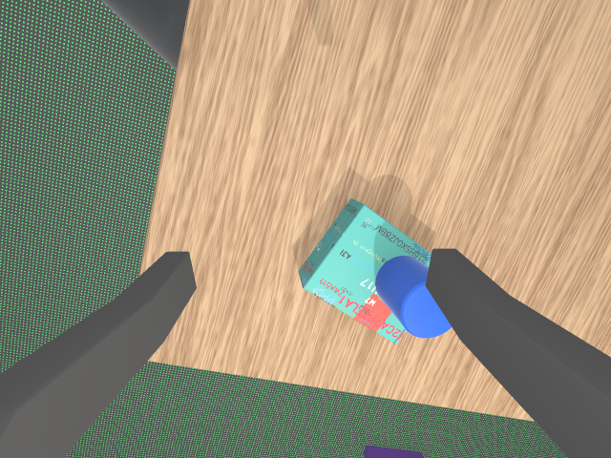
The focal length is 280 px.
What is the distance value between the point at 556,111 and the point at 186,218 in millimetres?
368

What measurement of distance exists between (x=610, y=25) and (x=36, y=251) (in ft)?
5.149

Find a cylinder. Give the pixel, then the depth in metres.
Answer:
[410, 297], 0.196 metres

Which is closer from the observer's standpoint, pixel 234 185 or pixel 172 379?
pixel 234 185

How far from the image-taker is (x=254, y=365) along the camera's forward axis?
301mm

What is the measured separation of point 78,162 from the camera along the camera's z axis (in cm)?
102.4

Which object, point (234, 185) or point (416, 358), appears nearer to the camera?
point (234, 185)

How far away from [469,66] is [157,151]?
1066 mm

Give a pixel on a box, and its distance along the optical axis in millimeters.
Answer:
(358, 266), 244 millimeters

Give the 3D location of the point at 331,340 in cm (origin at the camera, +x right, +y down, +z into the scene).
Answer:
(2.8, 12.0, 30.5)

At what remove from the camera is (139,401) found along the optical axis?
1.284m

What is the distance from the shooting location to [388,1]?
0.234m

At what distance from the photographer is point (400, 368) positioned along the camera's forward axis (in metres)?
0.325

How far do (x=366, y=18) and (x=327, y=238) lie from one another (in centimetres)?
18.8

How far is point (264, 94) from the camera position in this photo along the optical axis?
240mm

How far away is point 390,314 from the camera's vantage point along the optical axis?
259 millimetres

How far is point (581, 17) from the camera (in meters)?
0.256

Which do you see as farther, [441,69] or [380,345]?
[380,345]

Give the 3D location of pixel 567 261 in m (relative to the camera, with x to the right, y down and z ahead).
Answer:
(0.296, 0.037, 0.318)
